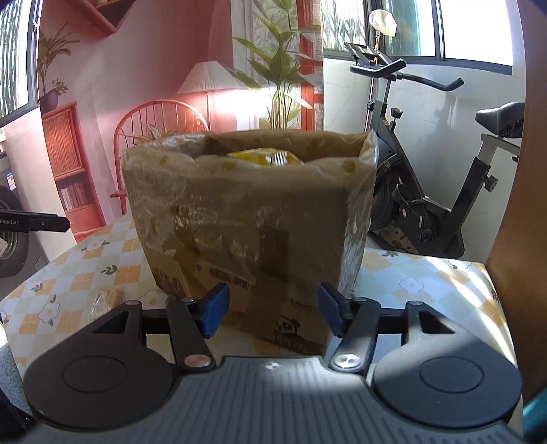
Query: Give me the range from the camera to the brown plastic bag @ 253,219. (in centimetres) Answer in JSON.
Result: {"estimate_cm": 20.9}
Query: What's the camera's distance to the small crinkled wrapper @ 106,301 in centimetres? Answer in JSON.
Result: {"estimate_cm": 34.5}
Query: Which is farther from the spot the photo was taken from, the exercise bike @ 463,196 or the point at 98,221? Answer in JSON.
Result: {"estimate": "point at 98,221"}
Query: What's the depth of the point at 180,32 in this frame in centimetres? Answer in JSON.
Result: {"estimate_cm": 71.2}
